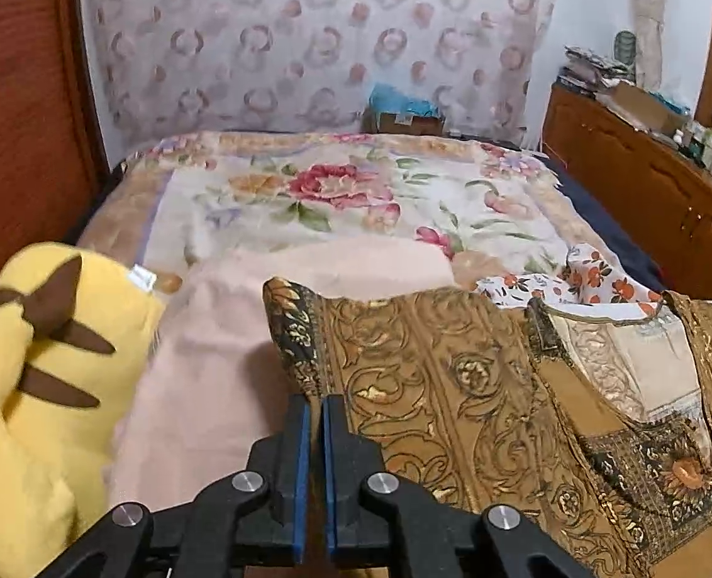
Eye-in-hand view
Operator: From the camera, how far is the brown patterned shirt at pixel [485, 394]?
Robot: approximately 157 millimeters
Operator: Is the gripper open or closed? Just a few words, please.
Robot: Nearly or fully closed
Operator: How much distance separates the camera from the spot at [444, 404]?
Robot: approximately 148 millimeters
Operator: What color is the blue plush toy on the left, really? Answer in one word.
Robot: Yellow
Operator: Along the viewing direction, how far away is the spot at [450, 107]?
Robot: approximately 1774 millimeters
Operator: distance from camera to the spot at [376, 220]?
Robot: approximately 787 millimeters
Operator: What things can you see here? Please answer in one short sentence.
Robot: A bed with a floral cover, a brown patterned garment, a pink cloth, a yellow plush toy, a patterned curtain and a wooden cabinet with items on top.
